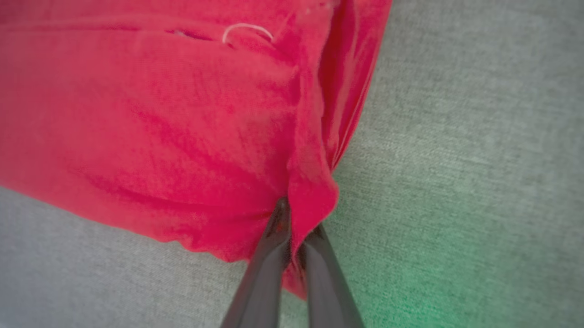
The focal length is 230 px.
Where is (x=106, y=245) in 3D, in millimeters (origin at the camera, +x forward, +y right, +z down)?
(109, -92, 41)

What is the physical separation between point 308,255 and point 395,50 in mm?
76

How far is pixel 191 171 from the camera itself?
0.09 metres

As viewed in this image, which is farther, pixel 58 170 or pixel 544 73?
pixel 58 170

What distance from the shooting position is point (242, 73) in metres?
0.08

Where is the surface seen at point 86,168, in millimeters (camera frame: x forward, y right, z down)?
(103, -96, 2)

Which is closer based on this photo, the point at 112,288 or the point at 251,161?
the point at 251,161

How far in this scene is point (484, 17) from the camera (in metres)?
0.07

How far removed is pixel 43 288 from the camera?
131 millimetres

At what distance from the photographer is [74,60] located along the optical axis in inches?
3.93

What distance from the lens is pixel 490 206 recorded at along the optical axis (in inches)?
2.98

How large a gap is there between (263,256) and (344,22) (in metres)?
0.08

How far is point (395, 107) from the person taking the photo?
0.261 feet

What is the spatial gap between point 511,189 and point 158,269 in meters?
0.15

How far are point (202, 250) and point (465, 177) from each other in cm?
10.4

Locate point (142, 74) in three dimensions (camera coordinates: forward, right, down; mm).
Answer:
(93, -62, -37)

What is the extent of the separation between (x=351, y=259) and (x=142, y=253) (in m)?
0.10

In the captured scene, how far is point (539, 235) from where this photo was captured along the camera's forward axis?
0.240 feet

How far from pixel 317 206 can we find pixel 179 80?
73 millimetres

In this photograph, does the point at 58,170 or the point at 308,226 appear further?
the point at 58,170

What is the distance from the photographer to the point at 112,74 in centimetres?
9.6
